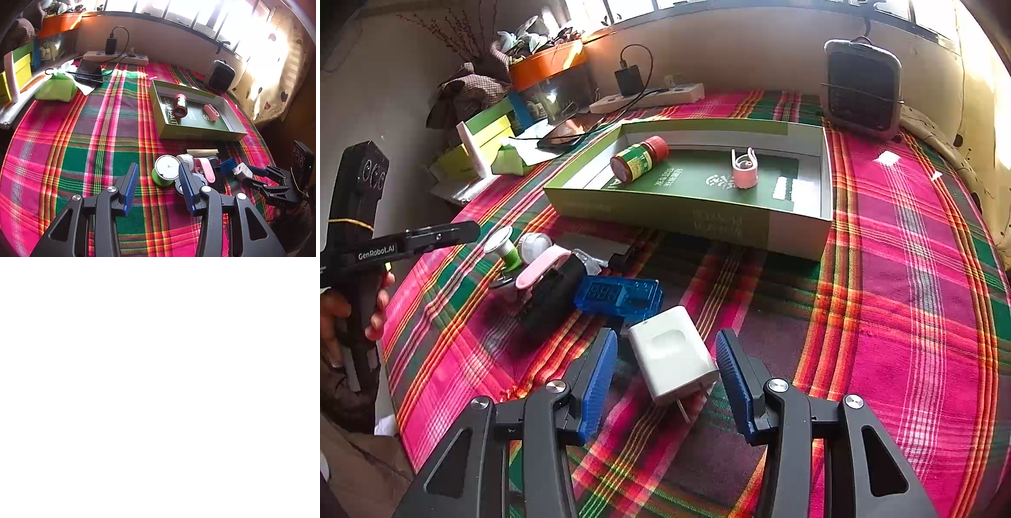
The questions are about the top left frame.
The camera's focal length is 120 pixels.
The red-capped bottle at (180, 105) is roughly 0.03 m across.
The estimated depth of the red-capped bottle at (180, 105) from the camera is 0.24 m.
